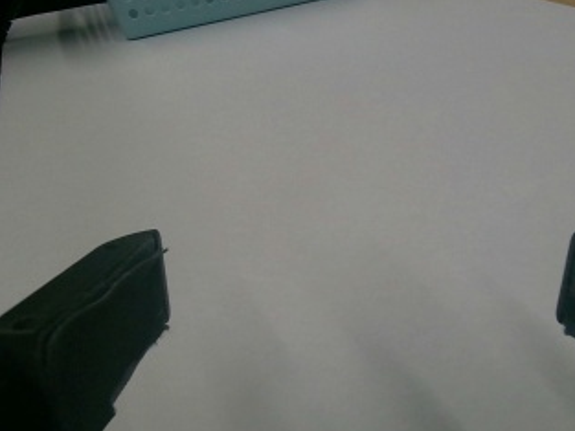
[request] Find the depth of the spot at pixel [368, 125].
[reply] 24.4 centimetres
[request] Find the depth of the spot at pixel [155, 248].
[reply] 8.0 centimetres
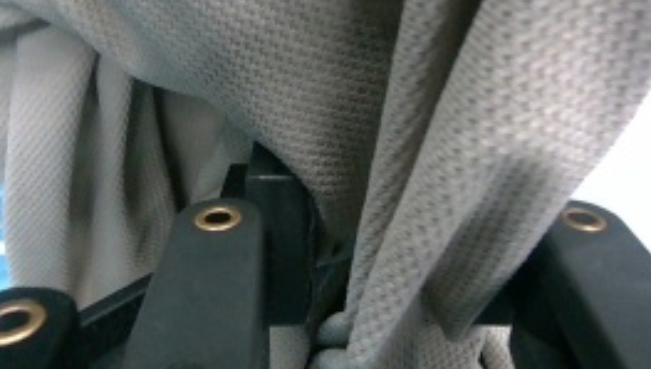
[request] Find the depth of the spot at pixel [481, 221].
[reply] 7.2 centimetres
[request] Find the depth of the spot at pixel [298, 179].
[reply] 8.5 centimetres
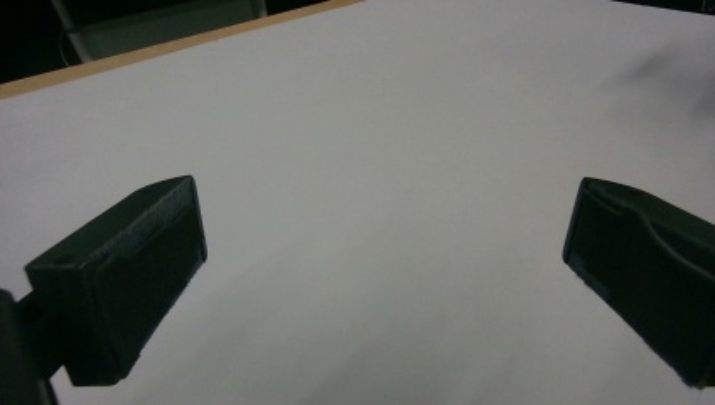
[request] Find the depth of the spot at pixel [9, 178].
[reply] 21.4 centimetres
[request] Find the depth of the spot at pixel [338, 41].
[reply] 36.9 centimetres
